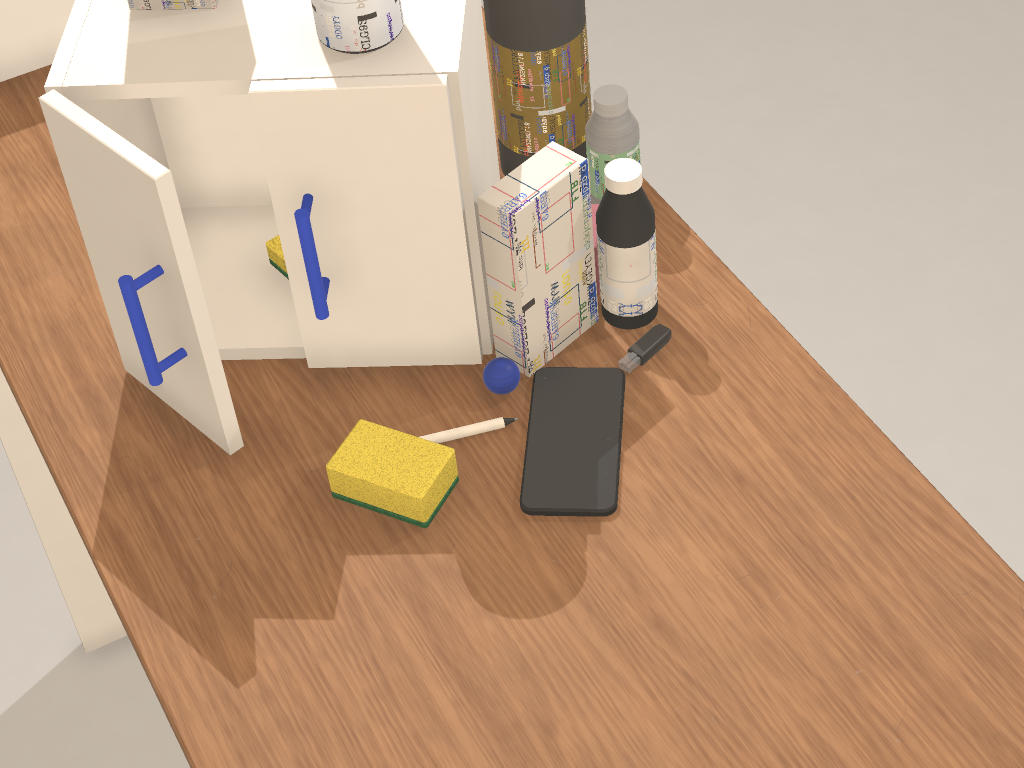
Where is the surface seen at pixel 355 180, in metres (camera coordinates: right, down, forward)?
(-0.120, -0.155, 1.449)

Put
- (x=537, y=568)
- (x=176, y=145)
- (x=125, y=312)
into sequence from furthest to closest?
(x=176, y=145)
(x=125, y=312)
(x=537, y=568)

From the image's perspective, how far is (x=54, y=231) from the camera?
1756 mm

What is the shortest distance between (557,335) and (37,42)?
69.4cm

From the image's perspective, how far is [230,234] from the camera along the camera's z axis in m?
1.712

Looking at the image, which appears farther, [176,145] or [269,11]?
[176,145]

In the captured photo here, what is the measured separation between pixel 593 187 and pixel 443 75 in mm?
339

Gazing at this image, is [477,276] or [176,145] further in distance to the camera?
[176,145]

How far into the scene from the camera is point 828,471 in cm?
147.6

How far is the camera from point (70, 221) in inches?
69.47

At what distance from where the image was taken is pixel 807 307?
2.874m

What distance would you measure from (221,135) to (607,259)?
0.377 m

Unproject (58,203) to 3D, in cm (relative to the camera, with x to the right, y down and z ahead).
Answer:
(-42.7, -17.0, 178.5)

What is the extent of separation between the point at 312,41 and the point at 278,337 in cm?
28.8

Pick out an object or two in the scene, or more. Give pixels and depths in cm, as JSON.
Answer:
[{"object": "ball", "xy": [501, 375], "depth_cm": 154.1}, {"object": "pen", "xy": [469, 430], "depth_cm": 152.7}]

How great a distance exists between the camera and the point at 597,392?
1544mm

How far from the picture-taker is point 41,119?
1.879 metres

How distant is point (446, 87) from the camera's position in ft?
4.536
